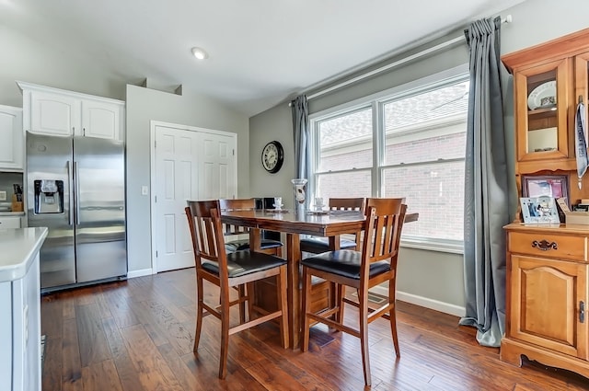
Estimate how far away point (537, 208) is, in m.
1.796
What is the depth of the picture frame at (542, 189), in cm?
190.8
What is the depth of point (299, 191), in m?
2.414
